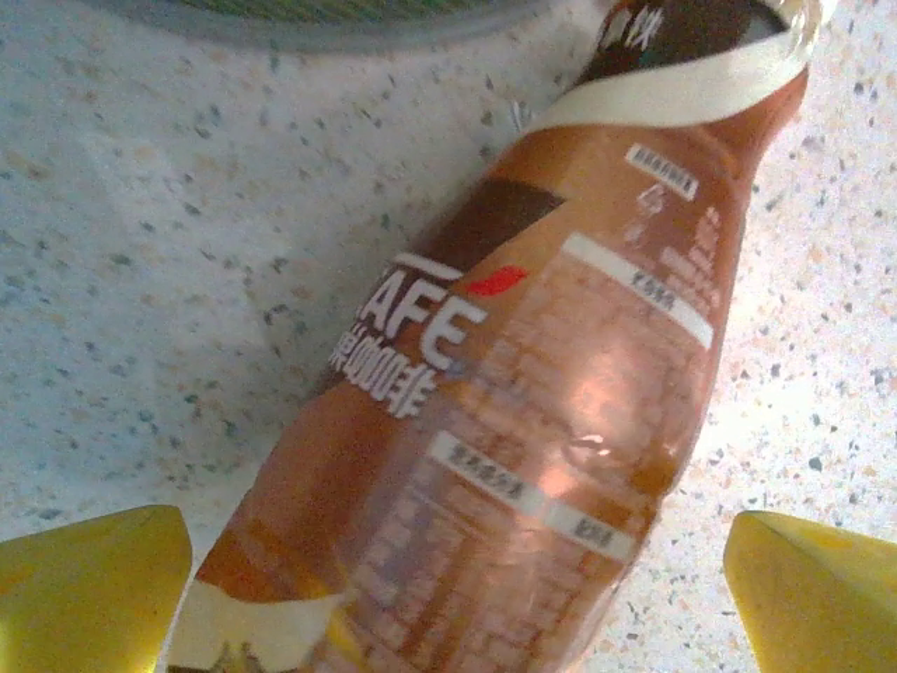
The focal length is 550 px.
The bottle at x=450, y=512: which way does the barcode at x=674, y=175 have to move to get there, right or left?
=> Left.
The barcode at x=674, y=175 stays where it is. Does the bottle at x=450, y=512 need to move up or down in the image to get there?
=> Up.
